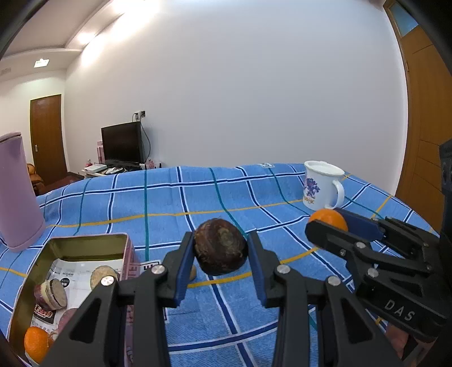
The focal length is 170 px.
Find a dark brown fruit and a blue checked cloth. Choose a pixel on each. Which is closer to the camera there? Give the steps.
Dark brown fruit: at (220, 245), depth: about 10.4 cm
Blue checked cloth: at (220, 325), depth: about 13.2 cm
Depths: 10.4 < 13.2
Answer: dark brown fruit
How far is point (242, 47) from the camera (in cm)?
98.5
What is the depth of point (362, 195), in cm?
33.3
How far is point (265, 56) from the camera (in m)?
0.958
